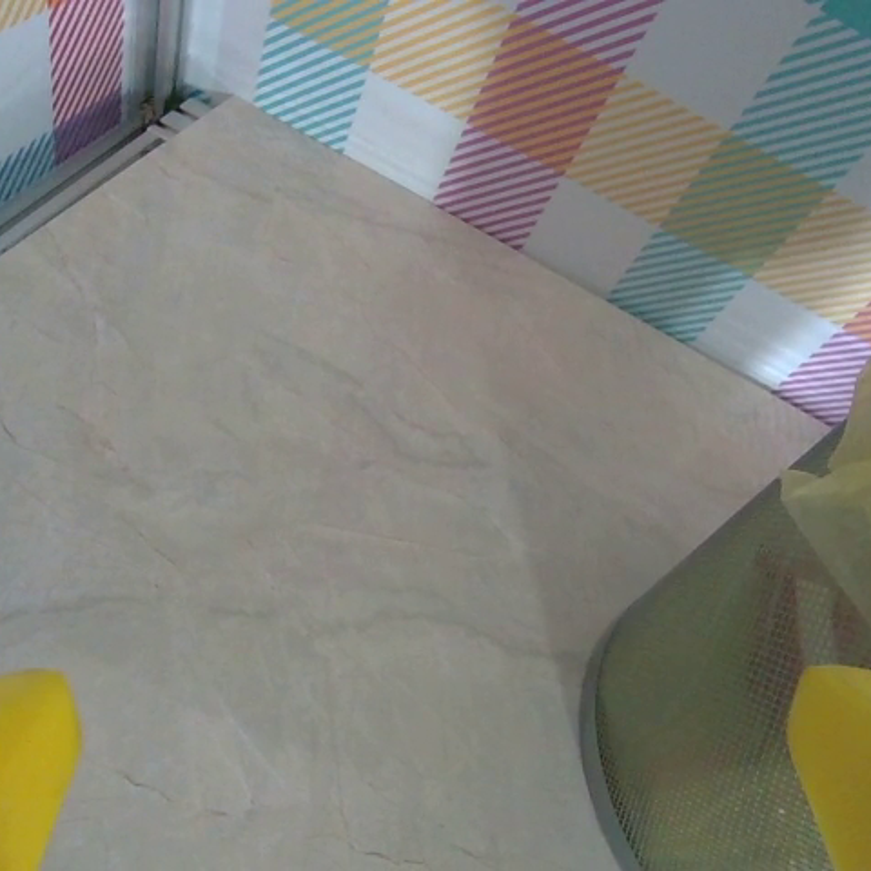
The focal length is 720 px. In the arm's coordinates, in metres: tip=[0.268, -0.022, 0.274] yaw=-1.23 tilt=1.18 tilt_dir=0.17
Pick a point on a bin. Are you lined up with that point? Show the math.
Bin: pixel (710, 726)
Where the gripper would land if lowered vertically: below the picture
Offset right in the picture ≈ 0.189 m
Offset up in the picture ≈ 0.063 m
Picture right, in the arm's axes = (cos(yaw), sin(yaw)) = (cos(-1.23), sin(-1.23)) = (0.334, -0.942)
Picture up, in the arm's axes = (-sin(yaw), cos(yaw)) = (0.942, 0.334)
Move = offset right × picture right + offset up × picture up = 0.189 × (0.334, -0.942) + 0.063 × (0.942, 0.334) = (0.122, -0.157) m
Target = tip + move = (0.268, -0.022) + (0.122, -0.157) = (0.390, -0.179) m
Distance to move = √(0.122² + (-0.157)²) = 0.199 m
Lined up (within 0.02 m)? 0.199 ≥ 0.02, so no
